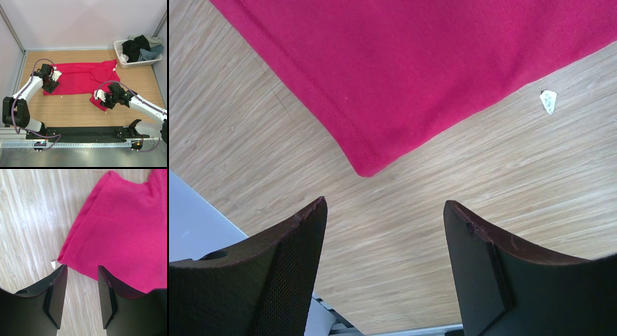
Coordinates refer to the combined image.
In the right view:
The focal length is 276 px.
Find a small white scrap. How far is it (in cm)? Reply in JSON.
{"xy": [548, 100], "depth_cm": 17.2}
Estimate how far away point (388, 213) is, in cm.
26.0
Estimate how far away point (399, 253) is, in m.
0.290
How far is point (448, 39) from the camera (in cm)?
16.4
